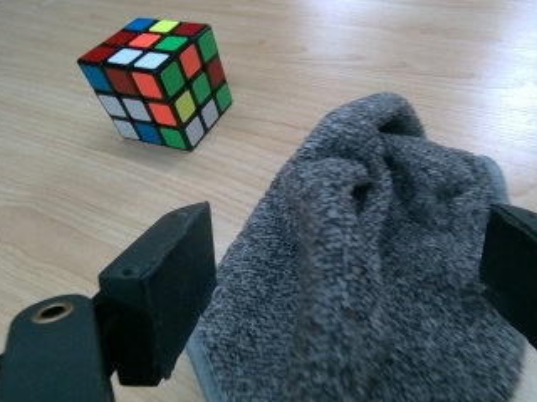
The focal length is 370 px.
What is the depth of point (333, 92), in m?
0.259
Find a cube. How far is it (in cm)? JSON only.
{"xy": [155, 72], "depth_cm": 19.4}
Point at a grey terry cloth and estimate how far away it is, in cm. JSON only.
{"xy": [349, 317], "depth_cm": 9.9}
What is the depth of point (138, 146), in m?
0.237
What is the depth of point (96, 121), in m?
0.259
